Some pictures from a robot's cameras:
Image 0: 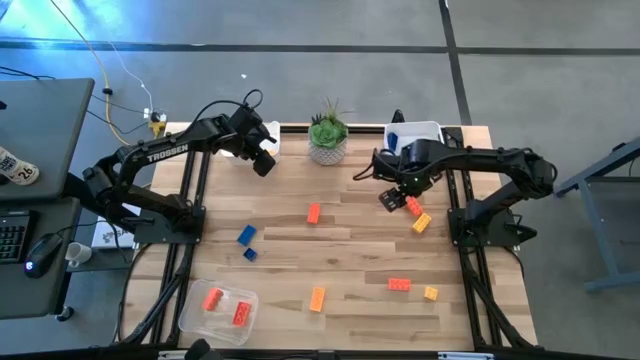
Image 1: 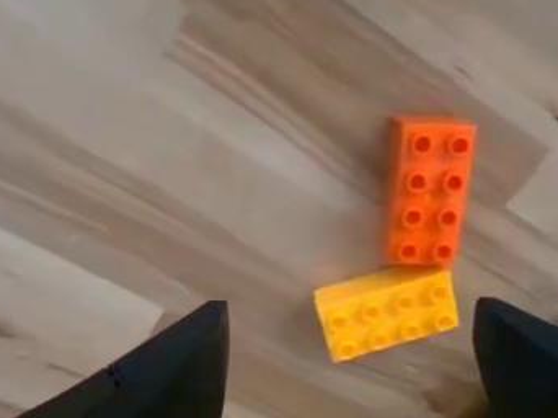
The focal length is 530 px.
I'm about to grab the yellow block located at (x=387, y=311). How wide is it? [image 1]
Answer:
3.6 cm.
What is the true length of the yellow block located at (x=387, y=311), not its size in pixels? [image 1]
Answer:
6.4 cm.
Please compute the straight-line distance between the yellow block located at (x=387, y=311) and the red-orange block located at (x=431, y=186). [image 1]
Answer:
6.2 cm.
